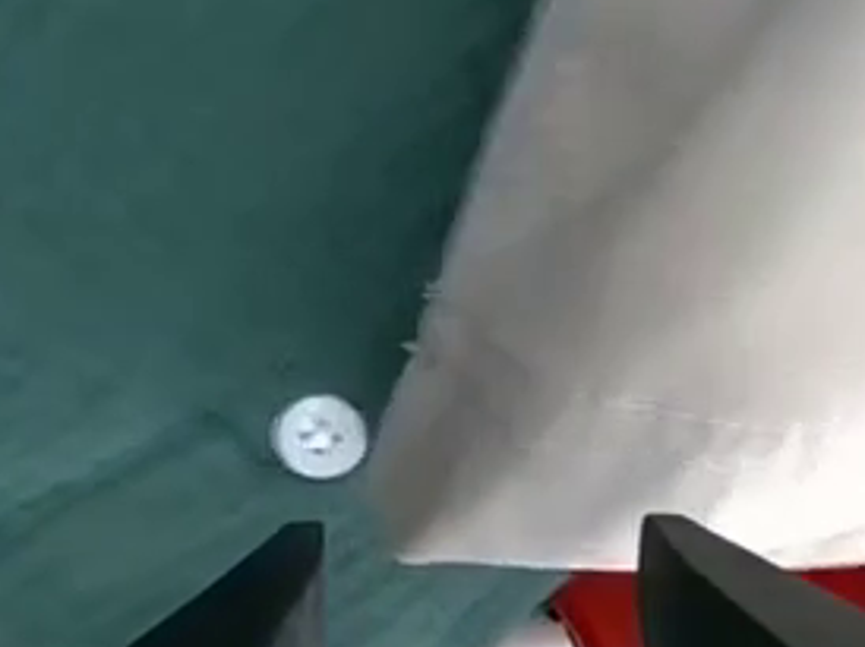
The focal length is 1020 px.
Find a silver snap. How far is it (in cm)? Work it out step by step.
Location: (314, 433)
Opposite edges: (269, 438), (367, 438)
Size in pixels = 367 − 269 = 98 px
Real size ≈ 1.4 cm
Distance from the camera = focal length × real size / size in pixels = 1020 × 1.4 / 98 = 14.6 cm
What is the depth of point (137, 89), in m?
0.11
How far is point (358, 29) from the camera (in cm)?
11.4
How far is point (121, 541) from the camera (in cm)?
13.9
